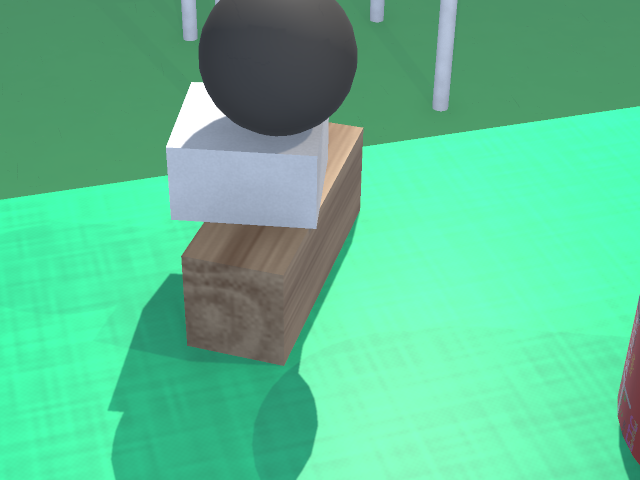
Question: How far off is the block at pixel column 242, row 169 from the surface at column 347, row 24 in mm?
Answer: 48

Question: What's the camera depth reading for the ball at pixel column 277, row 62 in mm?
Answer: 294

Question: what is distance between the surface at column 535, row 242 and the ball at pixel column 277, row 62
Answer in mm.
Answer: 126

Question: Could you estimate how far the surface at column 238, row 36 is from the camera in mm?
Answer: 295

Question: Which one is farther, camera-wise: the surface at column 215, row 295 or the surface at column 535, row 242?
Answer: surface at column 535, row 242

